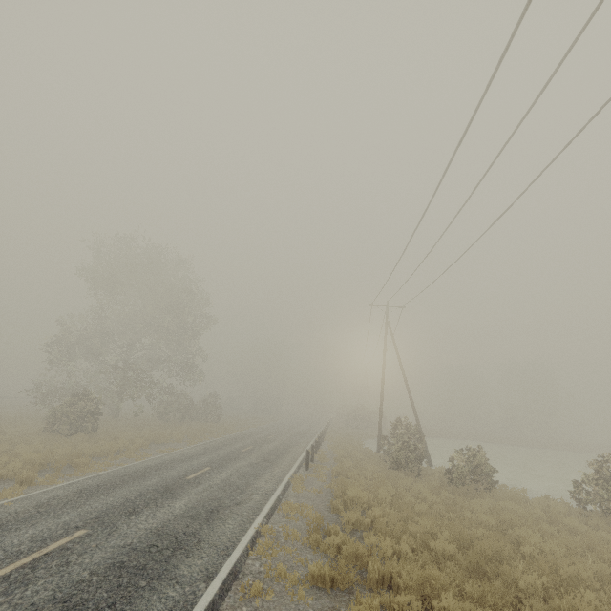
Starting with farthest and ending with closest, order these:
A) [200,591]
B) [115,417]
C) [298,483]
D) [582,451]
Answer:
[582,451] → [115,417] → [298,483] → [200,591]

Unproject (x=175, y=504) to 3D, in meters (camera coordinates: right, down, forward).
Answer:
(-3.99, 6.09, 9.34)

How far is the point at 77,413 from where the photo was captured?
20750 mm

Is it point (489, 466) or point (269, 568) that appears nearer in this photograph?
point (269, 568)

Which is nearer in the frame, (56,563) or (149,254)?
(56,563)

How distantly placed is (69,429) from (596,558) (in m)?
27.0

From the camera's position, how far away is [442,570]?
730 centimetres

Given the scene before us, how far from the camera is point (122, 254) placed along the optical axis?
30297 mm

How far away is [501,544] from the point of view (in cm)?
797

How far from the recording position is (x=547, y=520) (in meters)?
11.8

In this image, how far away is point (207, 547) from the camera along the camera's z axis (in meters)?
7.08

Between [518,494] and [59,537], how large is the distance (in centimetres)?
1762

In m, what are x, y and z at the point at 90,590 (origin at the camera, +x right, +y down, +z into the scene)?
(-3.67, 4.85, 5.20)

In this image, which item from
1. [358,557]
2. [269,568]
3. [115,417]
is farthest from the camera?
[115,417]

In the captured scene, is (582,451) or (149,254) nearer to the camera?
(149,254)

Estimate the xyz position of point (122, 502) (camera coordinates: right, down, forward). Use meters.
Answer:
(-5.46, 5.89, 9.12)

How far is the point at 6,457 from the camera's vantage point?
12047mm

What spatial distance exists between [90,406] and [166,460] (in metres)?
10.1

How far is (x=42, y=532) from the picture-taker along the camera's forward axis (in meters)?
6.99

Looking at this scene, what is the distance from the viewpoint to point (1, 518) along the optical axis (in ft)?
24.9

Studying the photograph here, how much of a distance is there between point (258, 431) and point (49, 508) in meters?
24.2

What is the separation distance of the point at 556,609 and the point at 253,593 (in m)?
5.73
